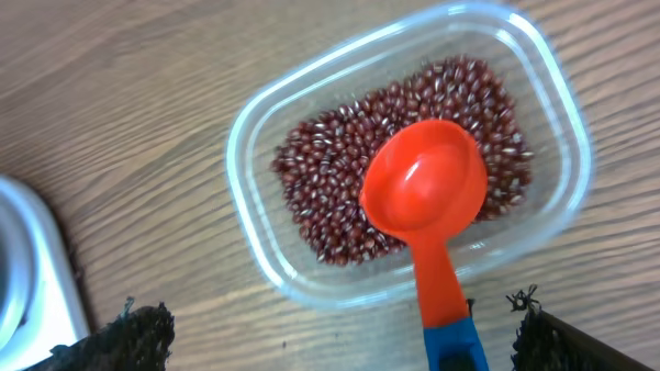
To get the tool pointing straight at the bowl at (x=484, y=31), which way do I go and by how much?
right by 6.3 cm / up by 7.2 cm

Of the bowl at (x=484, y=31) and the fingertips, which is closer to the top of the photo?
the bowl at (x=484, y=31)

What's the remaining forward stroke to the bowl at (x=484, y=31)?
11.0 cm

